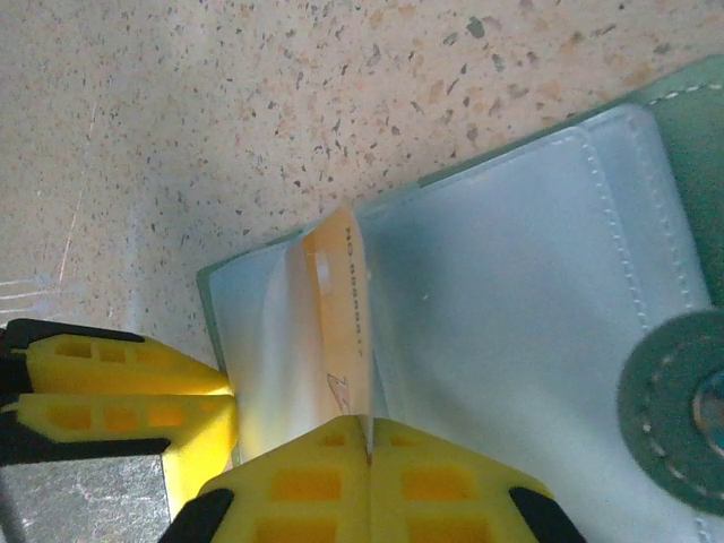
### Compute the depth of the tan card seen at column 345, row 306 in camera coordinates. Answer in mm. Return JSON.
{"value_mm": 101}

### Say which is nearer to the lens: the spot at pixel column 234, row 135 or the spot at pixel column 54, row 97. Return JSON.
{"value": "spot at pixel column 234, row 135"}

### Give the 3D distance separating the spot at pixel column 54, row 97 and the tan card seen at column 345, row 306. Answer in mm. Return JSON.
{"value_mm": 256}

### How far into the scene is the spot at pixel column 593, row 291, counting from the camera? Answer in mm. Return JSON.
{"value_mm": 81}

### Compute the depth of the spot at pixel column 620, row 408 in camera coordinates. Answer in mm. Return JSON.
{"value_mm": 80}

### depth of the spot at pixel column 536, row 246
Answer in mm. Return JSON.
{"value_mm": 88}

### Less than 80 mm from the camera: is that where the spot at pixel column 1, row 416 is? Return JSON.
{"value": false}

